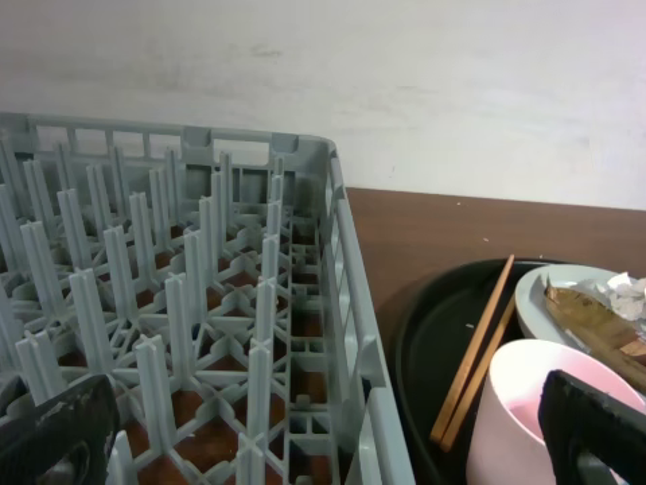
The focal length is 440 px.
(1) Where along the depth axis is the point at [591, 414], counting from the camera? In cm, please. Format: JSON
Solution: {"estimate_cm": 7.6}
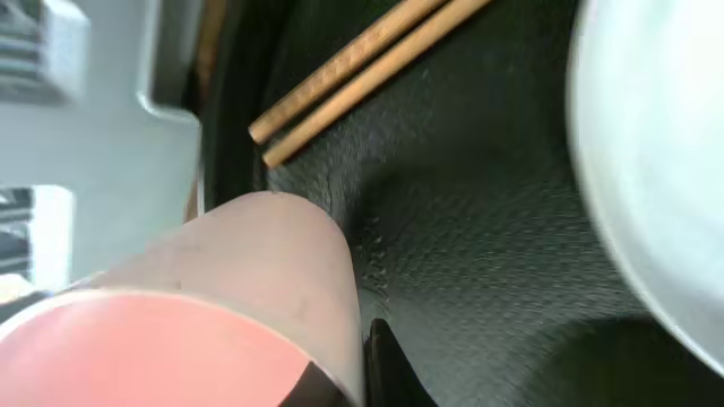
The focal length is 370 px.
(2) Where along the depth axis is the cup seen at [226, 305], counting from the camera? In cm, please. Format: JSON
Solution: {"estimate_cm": 6.5}
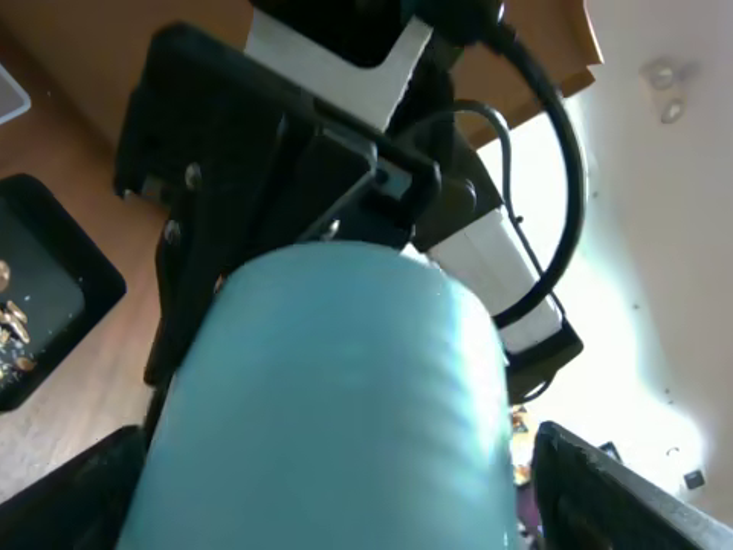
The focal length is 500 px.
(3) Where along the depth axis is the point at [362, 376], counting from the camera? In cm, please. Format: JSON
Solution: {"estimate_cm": 8.0}
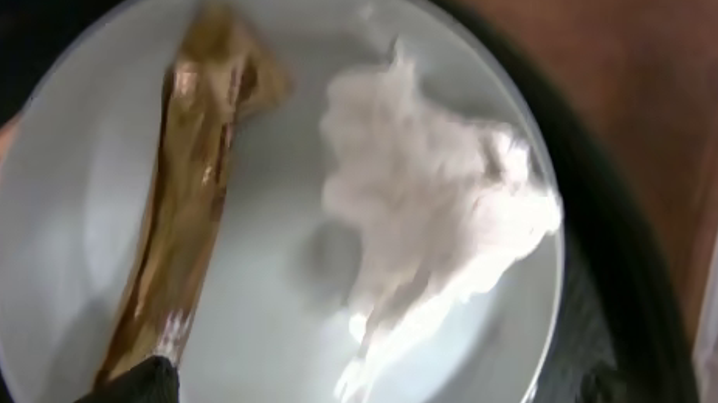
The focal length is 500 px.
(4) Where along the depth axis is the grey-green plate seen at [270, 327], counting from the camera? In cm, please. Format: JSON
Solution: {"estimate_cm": 18.2}
